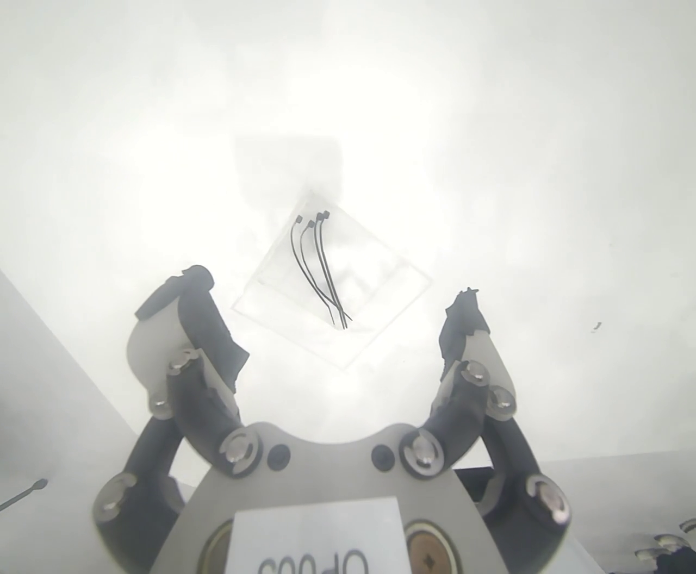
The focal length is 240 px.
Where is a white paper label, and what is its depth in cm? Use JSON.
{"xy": [354, 537], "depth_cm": 4.7}
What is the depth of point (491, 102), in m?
0.148
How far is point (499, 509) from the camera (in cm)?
6.4
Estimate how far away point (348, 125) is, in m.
0.154
